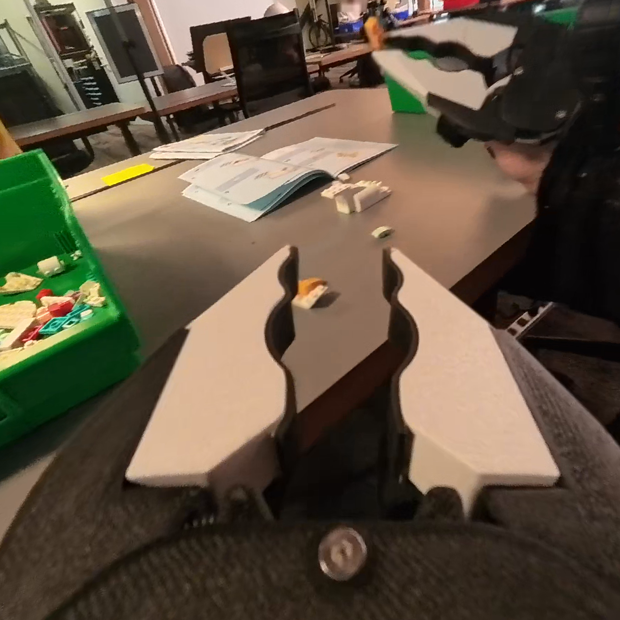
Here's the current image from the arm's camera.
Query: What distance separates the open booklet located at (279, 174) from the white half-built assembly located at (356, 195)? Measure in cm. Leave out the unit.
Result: 11.9
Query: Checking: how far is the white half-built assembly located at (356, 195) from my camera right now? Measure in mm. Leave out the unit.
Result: 365
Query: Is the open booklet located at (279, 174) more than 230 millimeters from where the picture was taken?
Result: yes
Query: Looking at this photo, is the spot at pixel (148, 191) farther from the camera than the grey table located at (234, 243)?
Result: yes
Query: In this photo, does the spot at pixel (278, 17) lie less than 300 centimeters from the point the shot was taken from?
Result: yes
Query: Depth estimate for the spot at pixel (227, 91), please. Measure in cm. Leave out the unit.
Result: 241.2
